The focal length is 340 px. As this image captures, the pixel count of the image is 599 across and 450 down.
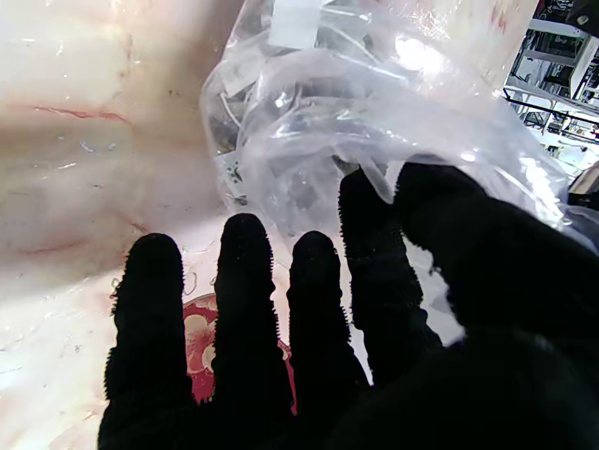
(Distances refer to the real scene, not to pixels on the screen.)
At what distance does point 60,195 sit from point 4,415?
129 mm

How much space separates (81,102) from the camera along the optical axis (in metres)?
0.156

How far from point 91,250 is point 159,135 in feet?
0.238

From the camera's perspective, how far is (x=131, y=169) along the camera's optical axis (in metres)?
0.187

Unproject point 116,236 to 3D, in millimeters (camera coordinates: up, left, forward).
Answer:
(-6, 103, 197)

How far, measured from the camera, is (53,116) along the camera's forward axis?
5.91 inches

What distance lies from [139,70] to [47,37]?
0.039 m

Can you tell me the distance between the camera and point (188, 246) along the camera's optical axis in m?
0.245

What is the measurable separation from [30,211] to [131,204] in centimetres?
4.7

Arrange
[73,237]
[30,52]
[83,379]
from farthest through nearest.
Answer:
1. [83,379]
2. [73,237]
3. [30,52]

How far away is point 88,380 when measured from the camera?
0.738 ft

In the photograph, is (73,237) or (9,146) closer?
(9,146)

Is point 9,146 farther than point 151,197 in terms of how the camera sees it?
No

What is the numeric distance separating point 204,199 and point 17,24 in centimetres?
13.0

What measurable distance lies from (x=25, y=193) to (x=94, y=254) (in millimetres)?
49

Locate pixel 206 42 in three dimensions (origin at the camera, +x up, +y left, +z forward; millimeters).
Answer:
(102, 51, 190)

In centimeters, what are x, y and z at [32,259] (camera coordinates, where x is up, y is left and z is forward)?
(-1.7, 12.8, 16.8)

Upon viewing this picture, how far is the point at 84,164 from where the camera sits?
0.551 ft

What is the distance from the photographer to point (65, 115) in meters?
0.153

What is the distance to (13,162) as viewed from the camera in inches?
5.74

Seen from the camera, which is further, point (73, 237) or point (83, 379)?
point (83, 379)

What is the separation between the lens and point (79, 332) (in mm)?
205

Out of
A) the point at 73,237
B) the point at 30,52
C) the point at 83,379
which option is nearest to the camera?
the point at 30,52
